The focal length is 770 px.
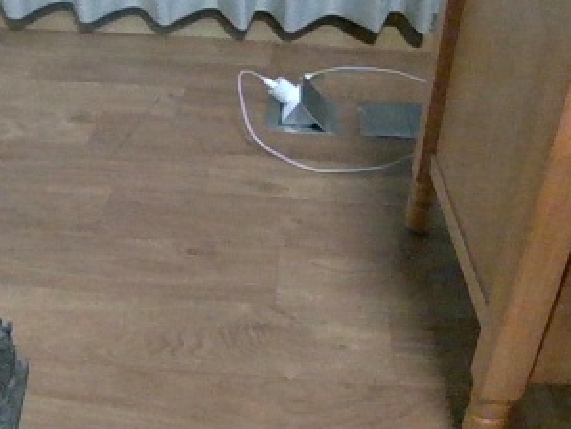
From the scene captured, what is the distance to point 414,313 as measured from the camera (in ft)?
3.037

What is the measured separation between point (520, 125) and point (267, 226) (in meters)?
0.494

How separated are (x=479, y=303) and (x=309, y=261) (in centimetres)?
30.3

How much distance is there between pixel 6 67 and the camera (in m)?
1.423

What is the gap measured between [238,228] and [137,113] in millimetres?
371

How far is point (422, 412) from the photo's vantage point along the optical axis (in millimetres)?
797

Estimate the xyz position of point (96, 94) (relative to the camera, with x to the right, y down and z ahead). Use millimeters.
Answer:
(-338, -215, 1352)

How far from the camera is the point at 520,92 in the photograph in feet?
2.019

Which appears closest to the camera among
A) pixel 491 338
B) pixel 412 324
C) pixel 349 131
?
pixel 491 338

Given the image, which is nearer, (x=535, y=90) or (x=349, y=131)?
(x=535, y=90)

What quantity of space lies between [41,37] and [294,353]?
3.307 ft

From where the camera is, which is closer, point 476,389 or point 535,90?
point 535,90

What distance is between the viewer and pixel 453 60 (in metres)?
0.884

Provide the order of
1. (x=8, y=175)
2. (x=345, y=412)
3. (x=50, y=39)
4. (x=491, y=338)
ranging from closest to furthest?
(x=491, y=338) < (x=345, y=412) < (x=8, y=175) < (x=50, y=39)

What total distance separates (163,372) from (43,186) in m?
0.413

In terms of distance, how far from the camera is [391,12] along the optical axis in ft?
5.166

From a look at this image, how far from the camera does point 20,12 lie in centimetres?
155.4

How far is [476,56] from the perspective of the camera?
0.771 meters

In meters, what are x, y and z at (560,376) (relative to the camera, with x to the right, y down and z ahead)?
(0.238, 0.140, 0.676)

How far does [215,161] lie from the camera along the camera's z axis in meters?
1.182

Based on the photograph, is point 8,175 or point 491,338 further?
point 8,175

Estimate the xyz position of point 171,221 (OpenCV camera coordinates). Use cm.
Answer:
(-15.8, 0.9, 105.2)

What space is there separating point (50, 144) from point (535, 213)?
0.849m
